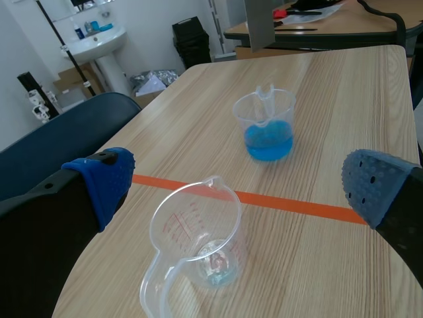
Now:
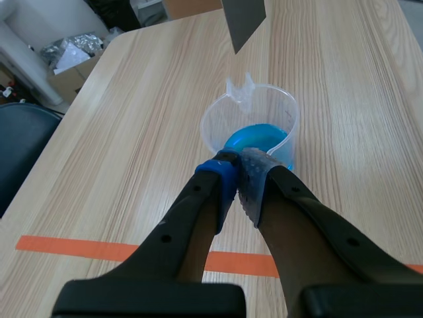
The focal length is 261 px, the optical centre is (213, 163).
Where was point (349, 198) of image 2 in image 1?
[323, 171]
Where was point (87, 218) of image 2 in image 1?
[145, 164]
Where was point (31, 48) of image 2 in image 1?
[124, 74]
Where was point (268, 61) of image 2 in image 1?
[297, 90]
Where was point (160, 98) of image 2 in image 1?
[214, 105]
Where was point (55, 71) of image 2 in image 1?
[136, 93]
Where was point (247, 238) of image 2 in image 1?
[247, 185]
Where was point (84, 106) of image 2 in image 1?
[159, 104]
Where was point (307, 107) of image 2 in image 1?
[314, 119]
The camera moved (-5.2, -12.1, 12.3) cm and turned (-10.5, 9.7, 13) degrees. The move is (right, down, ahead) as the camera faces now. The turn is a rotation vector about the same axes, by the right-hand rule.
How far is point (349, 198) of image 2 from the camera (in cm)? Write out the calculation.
Same point in image 1: (323, 171)
Lens distortion: small
Corrected for the turn = (323, 171) rotated by (10.5, -9.7, -13) degrees = (269, 105)
Parallax in y = 105 - 198 = -93 px
Pixels from centre = 105 - 163 = -58 px
Depth = (focal length × move down - pixels from centre × move ahead) / parallax = (261 × (-12.1) - (-58) × 12.3) / (-93) = (-3158.1 - (-713.4)) / (-93) = -2444.7 / (-93) = 26.3 cm
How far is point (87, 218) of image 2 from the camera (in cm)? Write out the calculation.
Same point in image 1: (145, 164)
Lens distortion: small
Corrected for the turn = (145, 164) rotated by (10.5, -9.7, -13) degrees = (91, 136)
Parallax in y = 136 - 218 = -82 px
Pixels from centre = 136 - 163 = -27 px
Depth = (focal length × move down - pixels from centre × move ahead) / parallax = (261 × (-12.1) - (-27) × 12.3) / (-82) = (-3158.1 - (-332.1)) / (-82) = -2826 / (-82) = 34.5 cm
